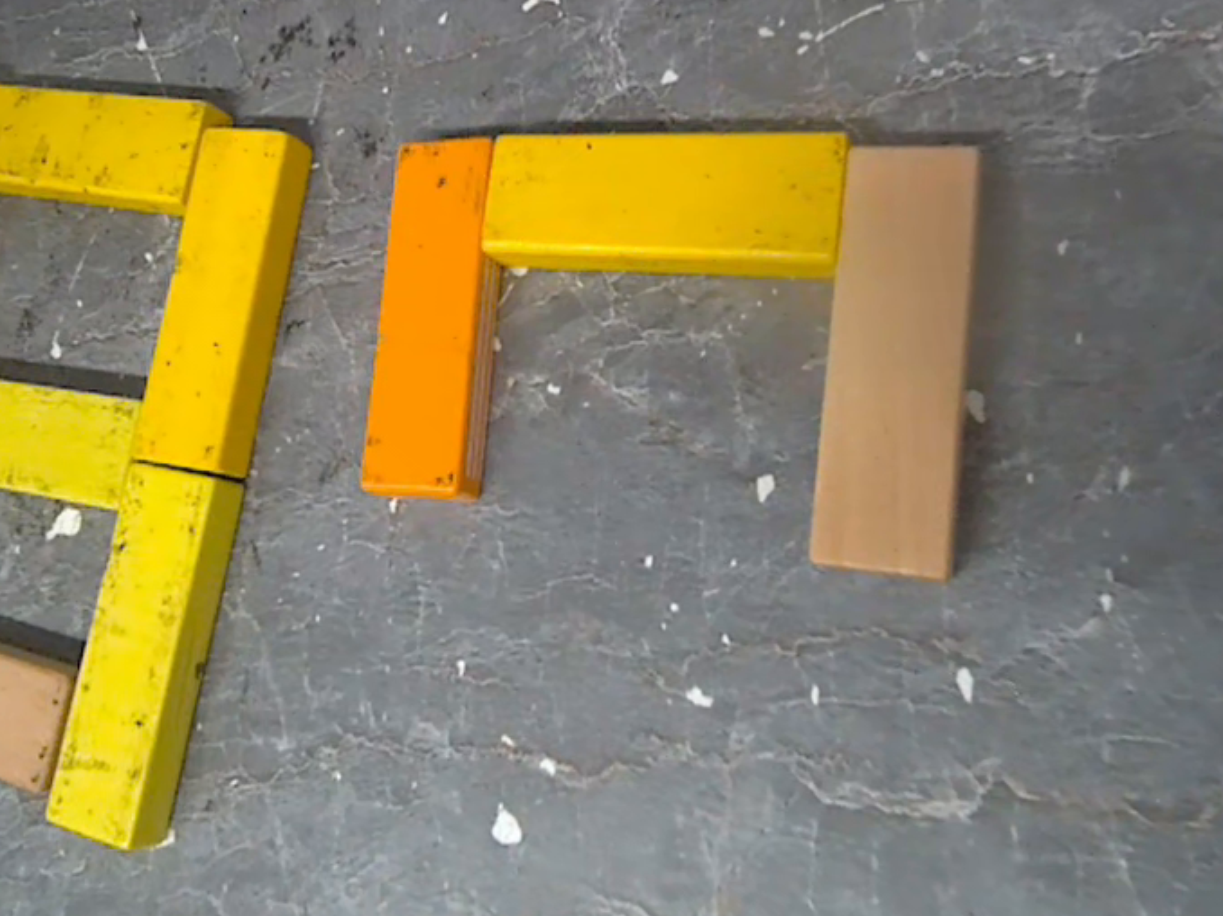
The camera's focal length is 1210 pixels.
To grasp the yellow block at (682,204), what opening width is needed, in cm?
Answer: 3.2 centimeters.
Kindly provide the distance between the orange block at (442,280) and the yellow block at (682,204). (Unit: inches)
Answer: 2.6 inches.
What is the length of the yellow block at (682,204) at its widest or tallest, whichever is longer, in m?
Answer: 0.089 meters.
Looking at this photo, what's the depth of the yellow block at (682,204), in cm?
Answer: 29.1 centimeters.
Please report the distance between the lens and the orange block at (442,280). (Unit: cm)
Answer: 31.1 centimeters.
